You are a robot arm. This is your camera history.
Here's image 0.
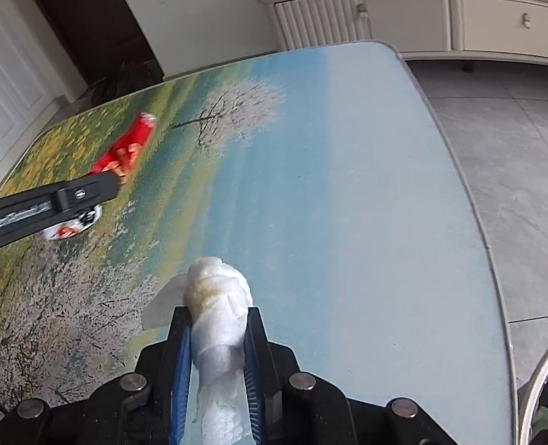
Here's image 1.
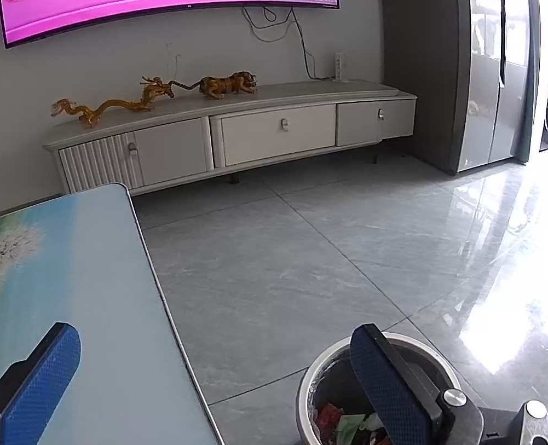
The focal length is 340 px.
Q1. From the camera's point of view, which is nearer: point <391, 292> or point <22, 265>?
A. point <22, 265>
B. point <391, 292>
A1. A

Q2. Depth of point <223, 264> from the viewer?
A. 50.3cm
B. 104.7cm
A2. B

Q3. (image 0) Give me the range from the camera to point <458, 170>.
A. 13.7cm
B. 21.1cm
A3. B

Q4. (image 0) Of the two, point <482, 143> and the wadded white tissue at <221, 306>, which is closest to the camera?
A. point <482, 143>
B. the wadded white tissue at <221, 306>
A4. B

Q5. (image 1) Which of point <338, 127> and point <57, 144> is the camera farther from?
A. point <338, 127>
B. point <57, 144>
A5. A

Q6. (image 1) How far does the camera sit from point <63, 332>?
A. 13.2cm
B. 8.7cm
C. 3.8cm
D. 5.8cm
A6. B

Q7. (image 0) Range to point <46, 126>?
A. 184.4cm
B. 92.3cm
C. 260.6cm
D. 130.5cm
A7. A

